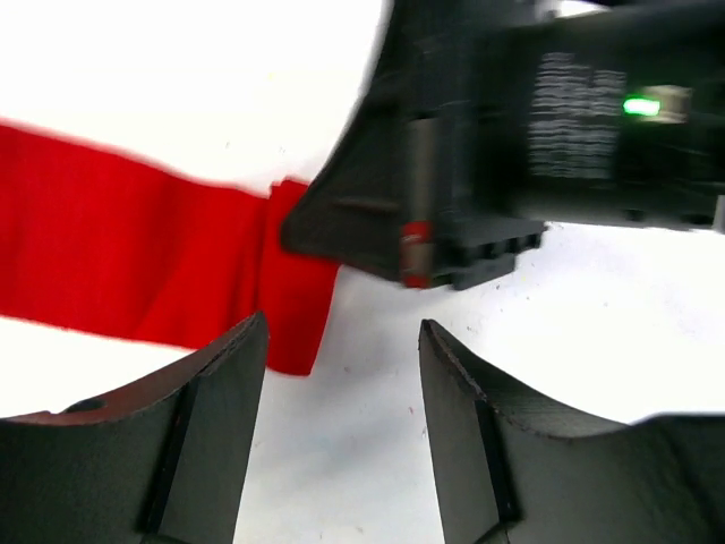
<question>camera to the surface at (555, 134) distance pls
Tell me briefly.</question>
<answer>Close to 0.109 m.</answer>
<question>How far off is the surface at (399, 248) from the surface at (202, 321)? Tell me briefly.</question>
<answer>Somewhere around 0.113 m.</answer>
<question>Depth check: which is nearer the camera, the surface at (202, 321) or the surface at (448, 84)? Answer in a sentence.</question>
<answer>Pretty sure it's the surface at (448, 84).</answer>
<question>Is the surface at (293, 351) further back in the scene than the surface at (509, 16)?</question>
<answer>yes</answer>
<question>Distance from camera: which is greater, the surface at (364, 377) or the surface at (399, 248)? Answer in a sentence.</question>
<answer>That would be the surface at (364, 377).</answer>
